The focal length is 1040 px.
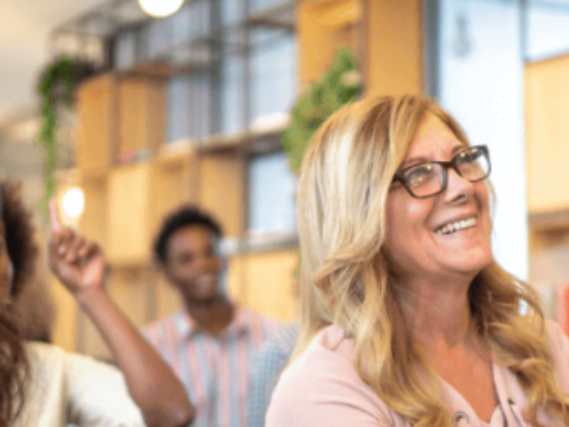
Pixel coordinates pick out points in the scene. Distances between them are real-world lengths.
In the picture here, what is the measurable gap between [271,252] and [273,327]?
1.32m

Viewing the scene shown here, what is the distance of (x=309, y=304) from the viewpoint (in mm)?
1753

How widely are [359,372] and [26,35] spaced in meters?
6.75

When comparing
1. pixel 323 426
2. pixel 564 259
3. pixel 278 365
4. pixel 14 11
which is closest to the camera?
pixel 323 426

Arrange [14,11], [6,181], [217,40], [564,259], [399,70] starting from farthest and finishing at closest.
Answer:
[14,11] > [217,40] > [399,70] > [564,259] > [6,181]

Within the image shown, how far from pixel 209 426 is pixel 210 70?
3.28m

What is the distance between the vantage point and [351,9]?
16.5ft

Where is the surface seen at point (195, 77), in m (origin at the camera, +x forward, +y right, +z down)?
(6.94, -0.58, -0.88)

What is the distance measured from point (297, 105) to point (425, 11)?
1101 mm

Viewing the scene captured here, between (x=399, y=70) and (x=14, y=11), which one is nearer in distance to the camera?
(x=399, y=70)

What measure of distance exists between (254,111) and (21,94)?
3471mm

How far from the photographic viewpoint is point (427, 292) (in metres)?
1.75

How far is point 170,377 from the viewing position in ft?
8.07

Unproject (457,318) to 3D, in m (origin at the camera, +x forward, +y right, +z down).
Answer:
(1.77, 0.30, 0.18)

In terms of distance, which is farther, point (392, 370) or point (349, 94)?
point (349, 94)

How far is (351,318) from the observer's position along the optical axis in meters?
1.66

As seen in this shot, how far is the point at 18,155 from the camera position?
9612 mm

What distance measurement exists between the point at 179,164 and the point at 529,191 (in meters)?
3.16

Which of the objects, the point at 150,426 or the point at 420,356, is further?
the point at 150,426

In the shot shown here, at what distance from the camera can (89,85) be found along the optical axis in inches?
298

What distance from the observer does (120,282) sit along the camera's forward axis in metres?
7.12

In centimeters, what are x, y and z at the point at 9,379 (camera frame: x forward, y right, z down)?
(137, -36, 22)

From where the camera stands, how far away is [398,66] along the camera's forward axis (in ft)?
15.9
